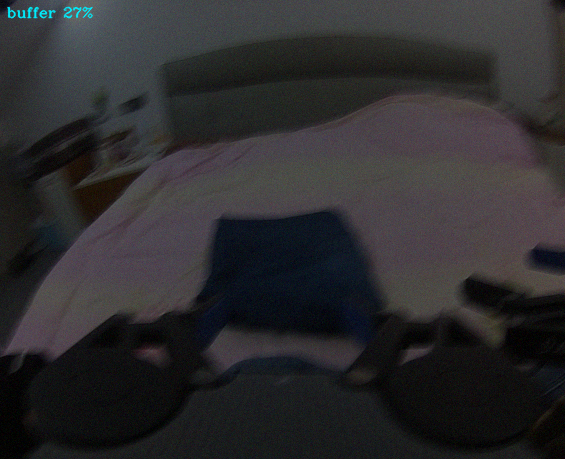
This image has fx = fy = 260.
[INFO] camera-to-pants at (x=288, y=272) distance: 0.397 metres
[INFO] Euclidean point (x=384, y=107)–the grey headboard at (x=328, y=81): 0.302 metres
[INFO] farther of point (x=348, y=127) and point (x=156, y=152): point (x=156, y=152)
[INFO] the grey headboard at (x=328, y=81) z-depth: 1.084 metres
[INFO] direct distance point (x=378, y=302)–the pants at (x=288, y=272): 0.142 metres
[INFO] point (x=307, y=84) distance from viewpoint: 1.101 metres
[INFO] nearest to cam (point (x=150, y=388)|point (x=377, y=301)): point (x=150, y=388)
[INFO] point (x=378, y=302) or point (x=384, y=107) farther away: point (x=384, y=107)
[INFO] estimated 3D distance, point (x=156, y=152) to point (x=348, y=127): 1.077 metres
